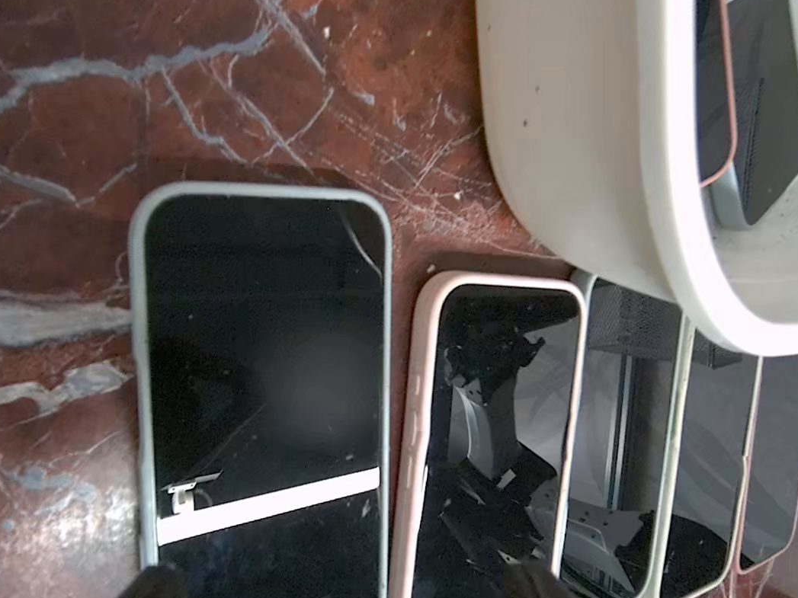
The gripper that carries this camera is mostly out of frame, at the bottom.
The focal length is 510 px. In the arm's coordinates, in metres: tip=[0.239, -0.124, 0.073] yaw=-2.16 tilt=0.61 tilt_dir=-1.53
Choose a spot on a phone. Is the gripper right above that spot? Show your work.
Phone: at (262, 267)
Spot straight below the gripper: (243, 469)
Offset right in the picture ~ 0.006 m
Offset up in the picture ~ 0.054 m
Picture right, in the arm's axes = (cos(yaw), sin(yaw)) = (cos(-2.16), sin(-2.16)) = (-0.556, -0.831)
Picture up, in the arm's axes = (-sin(yaw), cos(yaw)) = (0.831, -0.556)
Move = offset right * picture right + offset up * picture up = 0.006 * (-0.556, -0.831) + 0.054 * (0.831, -0.556) = (0.042, -0.035) m
Goal = tip + move = (0.239, -0.124) + (0.042, -0.035) = (0.281, -0.159) m
Length of the move = sqrt(0.042**2 + (-0.035)**2) = 0.055 m
Lined up (within 0.02 m)? 0.055 >= 0.02, so no
